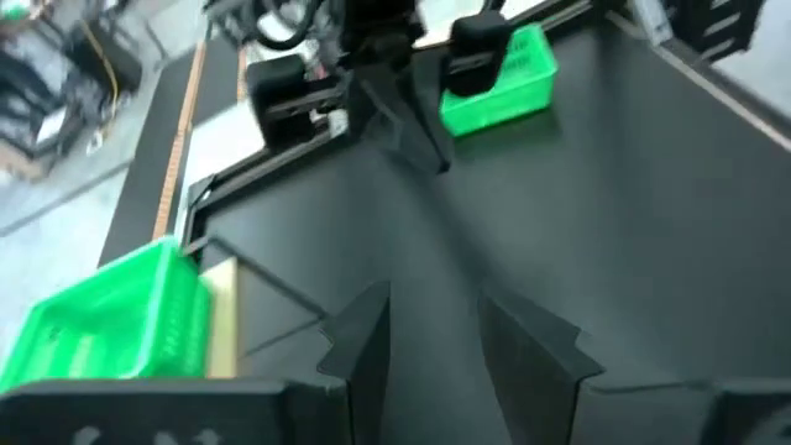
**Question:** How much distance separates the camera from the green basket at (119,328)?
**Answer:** Roughly 36.0 cm.

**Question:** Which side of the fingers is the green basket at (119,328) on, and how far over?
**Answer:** It's 26.5 cm to the left.

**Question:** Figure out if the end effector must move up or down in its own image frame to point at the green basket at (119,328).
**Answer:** Looks like down.

